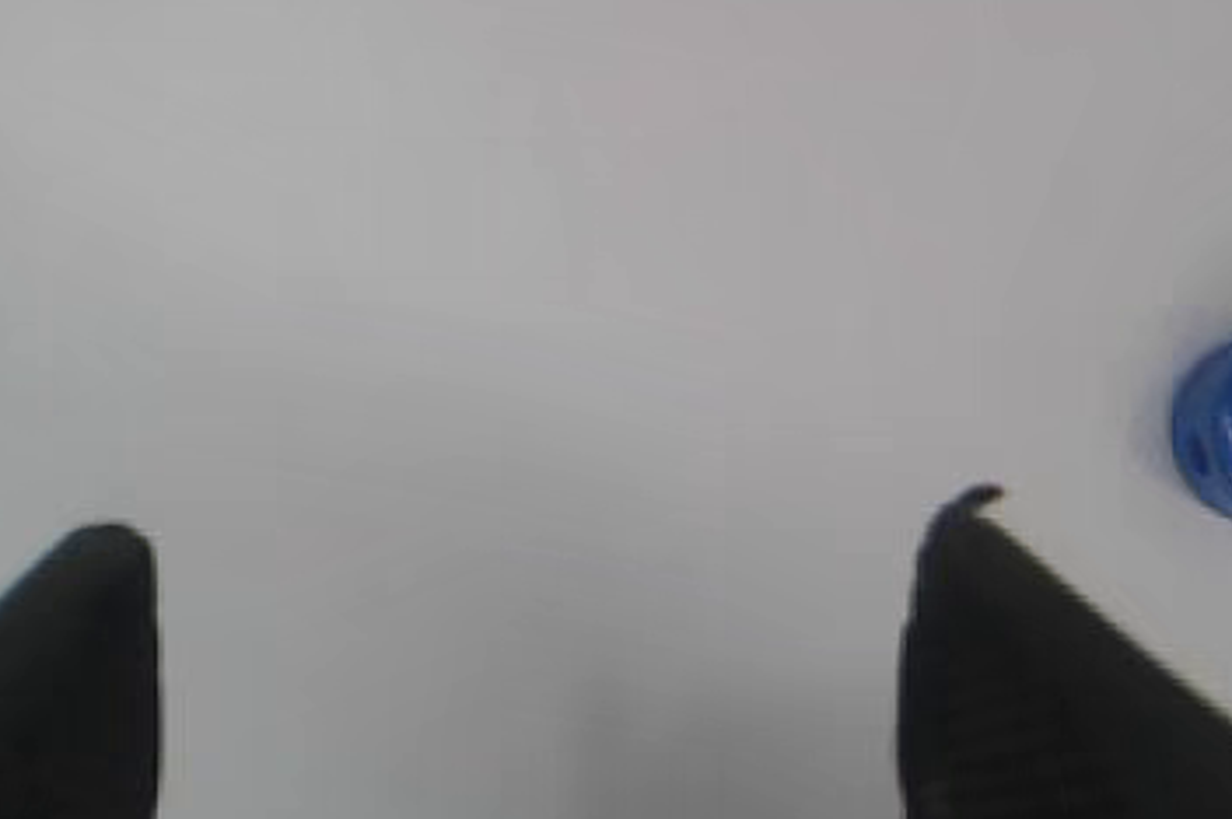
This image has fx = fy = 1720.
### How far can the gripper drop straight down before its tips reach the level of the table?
203 mm

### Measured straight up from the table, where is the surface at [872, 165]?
0 mm

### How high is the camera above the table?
327 mm

